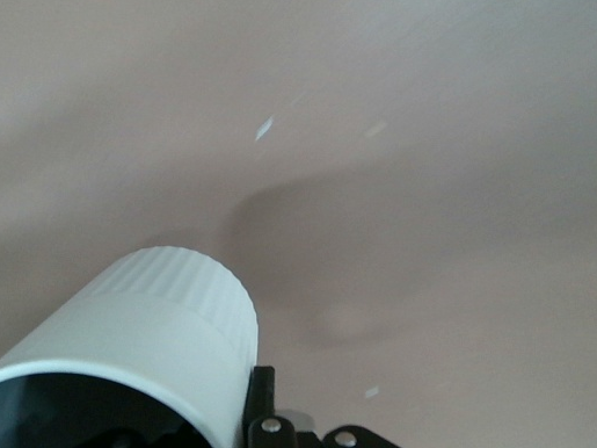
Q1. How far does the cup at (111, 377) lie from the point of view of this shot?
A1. 10.2 cm

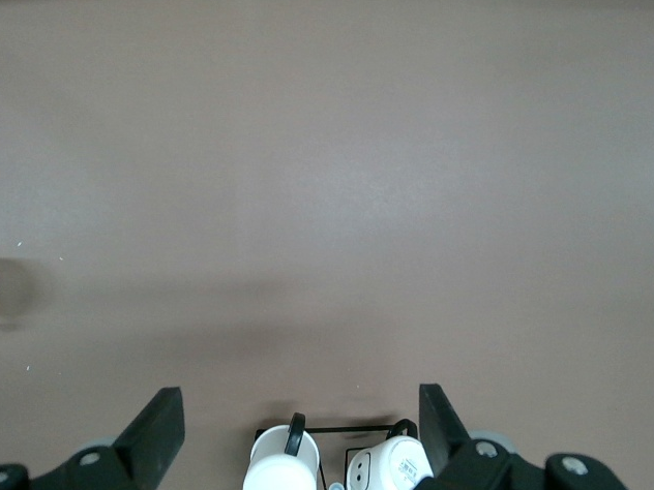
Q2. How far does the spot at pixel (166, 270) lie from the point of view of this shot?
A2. 59.8 cm

